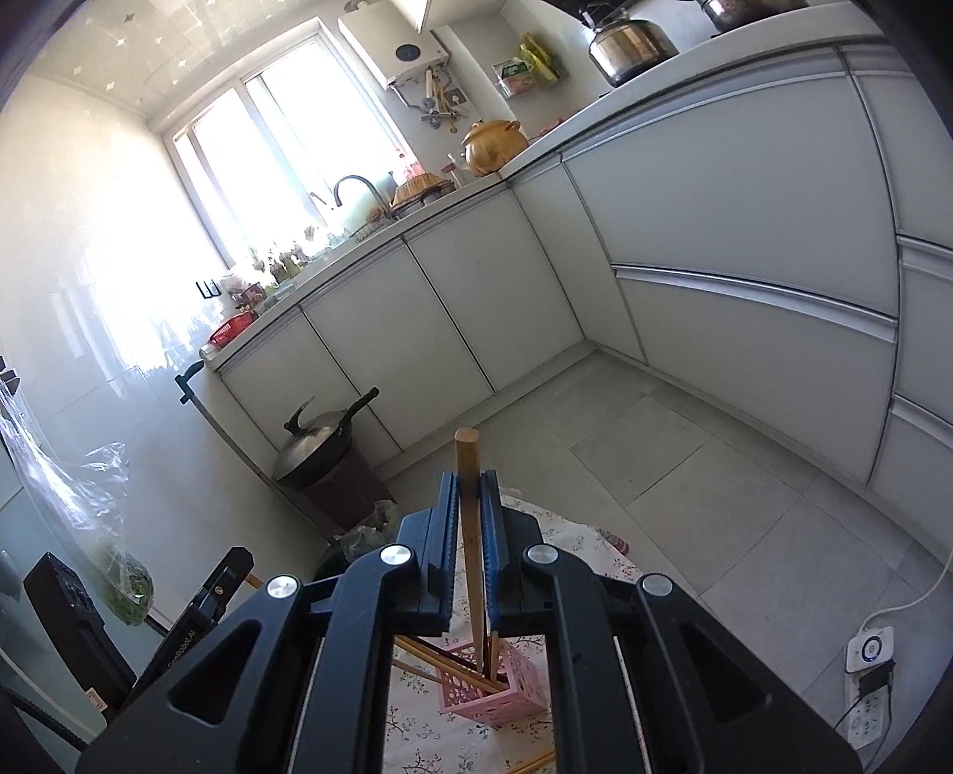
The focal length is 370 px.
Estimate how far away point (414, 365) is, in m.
1.255
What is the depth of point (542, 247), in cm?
120.4
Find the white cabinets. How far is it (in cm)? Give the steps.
Location: (416, 321)
Endpoints: (348, 377), (448, 314)
Apparent size = √((448 - 348)² + (377 - 314)²) = 118 px
True size ≈ 40.1 cm
Distance from the camera = focal length × true size / apparent size = 370 × 40.1 / 118 = 125.7 cm
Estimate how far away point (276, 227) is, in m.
1.530
